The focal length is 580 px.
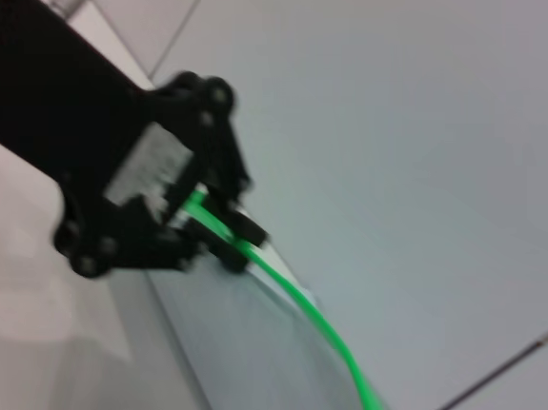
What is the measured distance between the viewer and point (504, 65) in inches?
14.48

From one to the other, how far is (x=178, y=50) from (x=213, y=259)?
237 mm

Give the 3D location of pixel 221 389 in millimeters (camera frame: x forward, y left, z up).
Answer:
(353, 32, -113)

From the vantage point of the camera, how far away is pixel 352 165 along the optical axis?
44.2 centimetres

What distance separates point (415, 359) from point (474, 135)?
165 mm

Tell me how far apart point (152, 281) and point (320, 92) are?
198 mm

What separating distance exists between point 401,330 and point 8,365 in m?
0.265

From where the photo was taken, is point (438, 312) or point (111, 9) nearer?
point (438, 312)

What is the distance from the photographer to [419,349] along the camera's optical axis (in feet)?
1.366

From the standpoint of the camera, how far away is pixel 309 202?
0.473 metres

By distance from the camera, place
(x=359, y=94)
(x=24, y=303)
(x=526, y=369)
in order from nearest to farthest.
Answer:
(x=24, y=303) → (x=526, y=369) → (x=359, y=94)

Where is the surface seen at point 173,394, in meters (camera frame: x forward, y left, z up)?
(0.330, 0.057, -0.109)

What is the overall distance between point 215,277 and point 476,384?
194 mm

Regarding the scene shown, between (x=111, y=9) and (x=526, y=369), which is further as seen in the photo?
(x=111, y=9)

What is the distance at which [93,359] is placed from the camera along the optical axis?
1.032 ft

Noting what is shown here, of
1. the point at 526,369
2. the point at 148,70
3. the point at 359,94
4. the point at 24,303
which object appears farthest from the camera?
the point at 148,70

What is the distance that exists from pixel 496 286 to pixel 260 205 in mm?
210

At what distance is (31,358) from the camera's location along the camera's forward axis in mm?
293

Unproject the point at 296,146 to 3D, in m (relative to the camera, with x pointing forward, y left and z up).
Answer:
(0.478, -0.019, 0.049)

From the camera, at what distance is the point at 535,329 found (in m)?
0.362

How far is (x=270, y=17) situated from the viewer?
495mm

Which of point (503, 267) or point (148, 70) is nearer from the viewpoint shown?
point (503, 267)

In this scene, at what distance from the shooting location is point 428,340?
41.1cm
